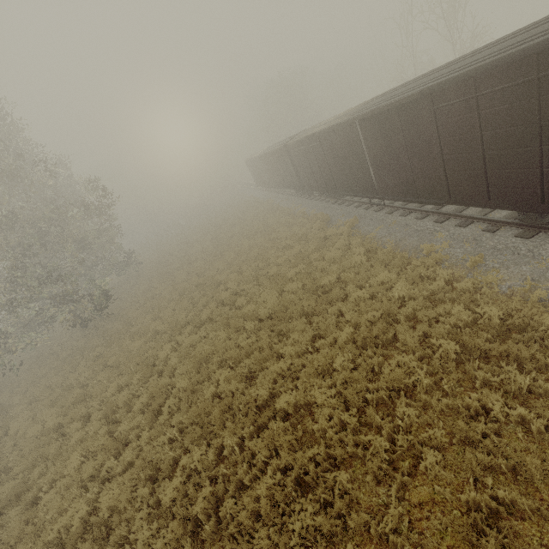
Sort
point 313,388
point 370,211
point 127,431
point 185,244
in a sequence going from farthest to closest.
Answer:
point 185,244, point 370,211, point 127,431, point 313,388

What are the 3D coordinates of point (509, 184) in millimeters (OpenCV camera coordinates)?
(6080, -2345, 7113)

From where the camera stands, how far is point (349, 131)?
40.0 feet

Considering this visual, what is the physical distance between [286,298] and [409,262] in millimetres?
4984

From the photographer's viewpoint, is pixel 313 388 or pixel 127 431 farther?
pixel 127 431

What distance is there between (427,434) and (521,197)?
6306 millimetres

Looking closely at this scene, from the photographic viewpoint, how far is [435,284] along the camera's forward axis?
830cm

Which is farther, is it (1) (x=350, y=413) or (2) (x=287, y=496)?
(1) (x=350, y=413)

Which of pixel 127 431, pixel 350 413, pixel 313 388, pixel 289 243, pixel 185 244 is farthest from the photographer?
pixel 185 244

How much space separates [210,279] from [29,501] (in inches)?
459

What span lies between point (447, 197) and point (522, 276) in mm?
3388

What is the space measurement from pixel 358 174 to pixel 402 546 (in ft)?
42.6

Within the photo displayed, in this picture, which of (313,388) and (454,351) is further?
(313,388)

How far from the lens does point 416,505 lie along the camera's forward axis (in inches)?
185

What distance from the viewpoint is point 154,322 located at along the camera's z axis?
15.8 metres

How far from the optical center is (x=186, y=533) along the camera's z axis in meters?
5.64

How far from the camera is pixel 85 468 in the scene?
856 centimetres

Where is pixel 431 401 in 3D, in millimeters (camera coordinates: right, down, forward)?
(3342, 2686, 5828)

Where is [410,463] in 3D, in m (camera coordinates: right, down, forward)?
(2.59, 3.61, 5.24)

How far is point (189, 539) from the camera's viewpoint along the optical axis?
5414 mm

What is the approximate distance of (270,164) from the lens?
26.7 metres

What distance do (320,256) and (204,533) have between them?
33.9 ft

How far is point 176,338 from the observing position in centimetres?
1266
